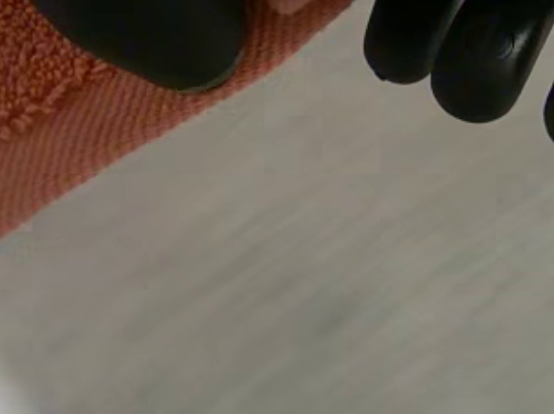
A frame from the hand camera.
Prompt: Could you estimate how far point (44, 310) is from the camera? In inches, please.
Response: Somewhere near 24.9 in.

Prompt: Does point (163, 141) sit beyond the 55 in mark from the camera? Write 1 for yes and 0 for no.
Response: 0

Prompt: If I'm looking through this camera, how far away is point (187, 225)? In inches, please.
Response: About 24.3 in.

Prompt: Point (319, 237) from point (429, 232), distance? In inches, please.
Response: Around 3.8 in, point to point.

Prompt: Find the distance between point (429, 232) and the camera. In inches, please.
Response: It's 24.6 in away.

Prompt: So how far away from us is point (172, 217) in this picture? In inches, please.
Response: Depth: 24.2 in.

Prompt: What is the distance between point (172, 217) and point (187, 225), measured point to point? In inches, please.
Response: Straight line: 0.5 in.

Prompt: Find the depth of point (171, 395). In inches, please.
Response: Looks like 25.8 in.

